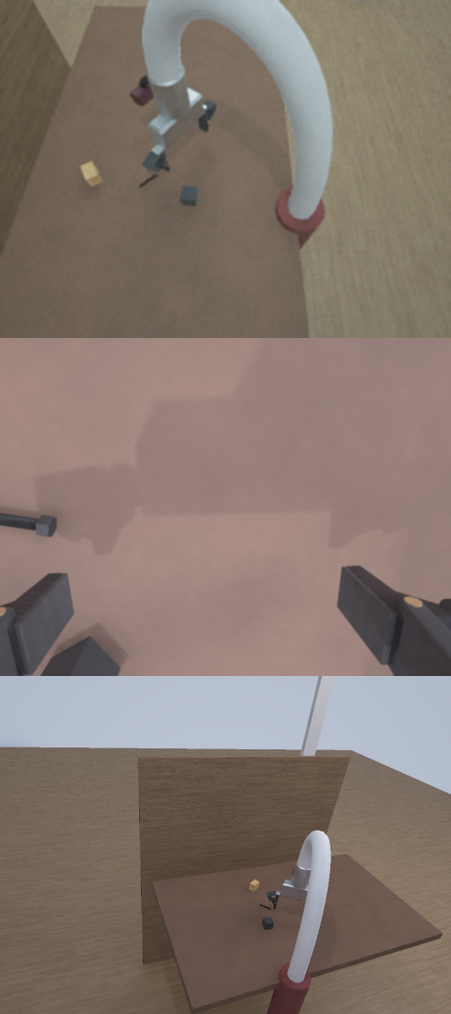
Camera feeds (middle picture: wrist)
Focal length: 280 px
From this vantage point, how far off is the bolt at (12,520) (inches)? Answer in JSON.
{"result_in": 4.9}
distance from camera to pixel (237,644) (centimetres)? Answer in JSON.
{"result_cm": 16.6}
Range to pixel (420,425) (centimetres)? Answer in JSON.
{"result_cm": 13.6}
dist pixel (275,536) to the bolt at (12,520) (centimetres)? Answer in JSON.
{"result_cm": 12.6}
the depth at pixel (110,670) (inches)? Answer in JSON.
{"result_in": 6.1}
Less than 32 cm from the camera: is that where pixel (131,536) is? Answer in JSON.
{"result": true}
